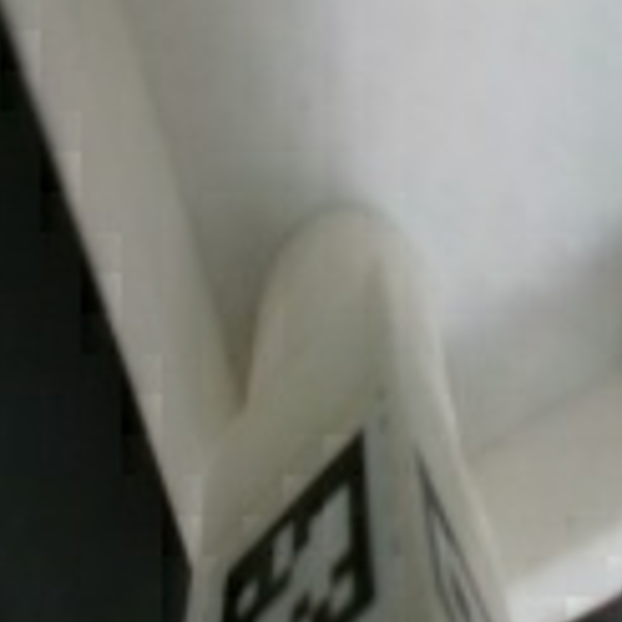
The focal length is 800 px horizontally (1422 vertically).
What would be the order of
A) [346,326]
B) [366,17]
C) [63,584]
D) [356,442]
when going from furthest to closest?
[63,584] > [366,17] > [346,326] > [356,442]

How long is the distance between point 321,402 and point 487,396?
0.054 meters

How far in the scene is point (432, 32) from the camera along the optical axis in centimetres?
13.4

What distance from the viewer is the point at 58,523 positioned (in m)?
0.155

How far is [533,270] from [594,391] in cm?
1.9

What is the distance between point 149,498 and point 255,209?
0.039 metres

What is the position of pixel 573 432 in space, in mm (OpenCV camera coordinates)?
(48, 12, 144)

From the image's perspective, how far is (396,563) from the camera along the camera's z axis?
7.4 cm

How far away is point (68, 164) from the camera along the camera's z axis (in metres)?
0.109

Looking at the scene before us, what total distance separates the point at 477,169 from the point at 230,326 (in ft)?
0.153

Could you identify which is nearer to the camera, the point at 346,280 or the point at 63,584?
the point at 346,280

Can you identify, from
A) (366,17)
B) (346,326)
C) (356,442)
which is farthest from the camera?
(366,17)

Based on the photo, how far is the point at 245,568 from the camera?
0.094 meters

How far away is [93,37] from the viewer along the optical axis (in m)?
0.121

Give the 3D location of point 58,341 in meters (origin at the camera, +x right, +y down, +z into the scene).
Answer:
(-0.046, 0.003, 0.147)

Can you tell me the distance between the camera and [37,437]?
0.496 feet

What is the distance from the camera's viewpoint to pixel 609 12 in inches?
5.24

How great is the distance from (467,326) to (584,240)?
22mm

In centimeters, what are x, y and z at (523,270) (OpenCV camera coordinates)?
(3.8, -0.4, 14.3)

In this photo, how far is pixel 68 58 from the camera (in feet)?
0.370

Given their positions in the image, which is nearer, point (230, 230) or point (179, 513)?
point (179, 513)

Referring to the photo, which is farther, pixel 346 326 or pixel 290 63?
pixel 290 63
